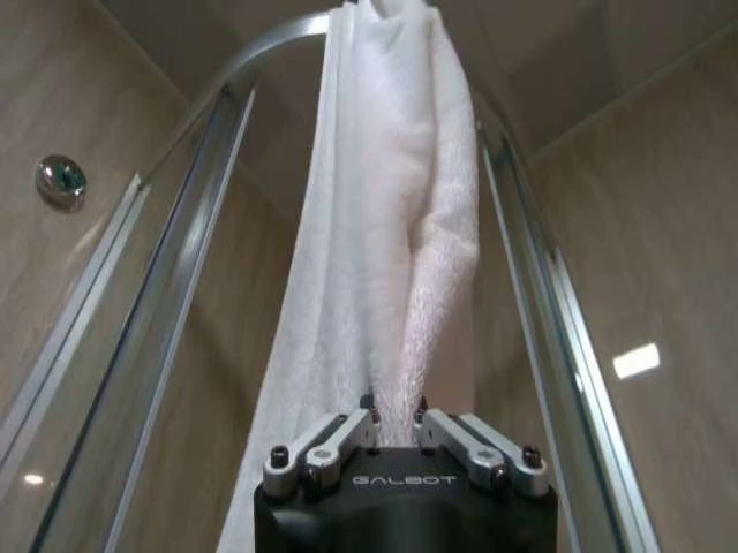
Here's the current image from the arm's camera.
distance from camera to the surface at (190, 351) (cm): 99.7
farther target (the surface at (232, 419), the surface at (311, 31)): surface at (232, 419)
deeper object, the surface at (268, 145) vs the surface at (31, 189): surface at (268, 145)
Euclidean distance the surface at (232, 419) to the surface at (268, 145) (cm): 70.3
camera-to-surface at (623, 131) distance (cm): 112.4
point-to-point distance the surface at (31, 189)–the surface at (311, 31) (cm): 65.1
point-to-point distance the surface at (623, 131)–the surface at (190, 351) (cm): 133.3
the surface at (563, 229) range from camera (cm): 112.8
